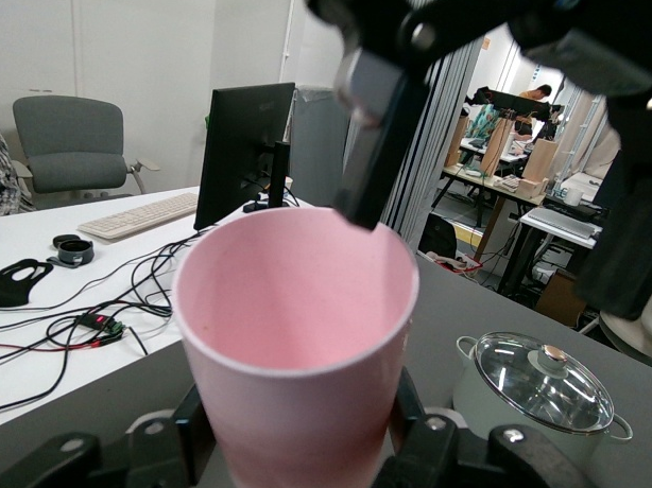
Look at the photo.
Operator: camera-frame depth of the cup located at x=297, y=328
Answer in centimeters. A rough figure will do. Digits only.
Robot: 16
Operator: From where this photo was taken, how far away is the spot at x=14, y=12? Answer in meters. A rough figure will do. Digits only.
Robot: 1.76
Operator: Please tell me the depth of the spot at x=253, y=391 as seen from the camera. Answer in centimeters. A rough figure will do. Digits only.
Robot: 9
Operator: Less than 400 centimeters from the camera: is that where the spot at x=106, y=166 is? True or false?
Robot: True
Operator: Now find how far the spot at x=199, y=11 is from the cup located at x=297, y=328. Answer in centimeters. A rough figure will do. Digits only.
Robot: 270
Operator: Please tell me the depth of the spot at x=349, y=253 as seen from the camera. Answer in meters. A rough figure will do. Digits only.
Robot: 0.14
